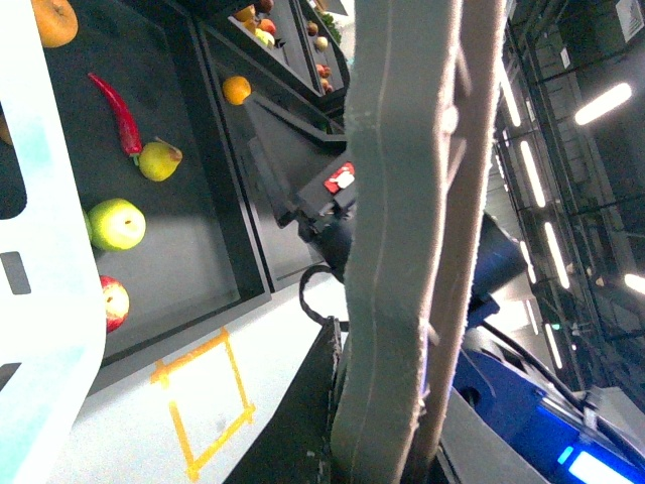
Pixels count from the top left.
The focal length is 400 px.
The distance from the camera to the handle at column 403, row 231 is 53 mm.
The distance from the camera to the point at column 43, row 265 is 211 mm.
The vector from the handle at column 403, row 231 to the point at column 165, row 46 has a length of 1033 mm.
The distance from the camera to the point at column 165, row 46 is 908 mm.
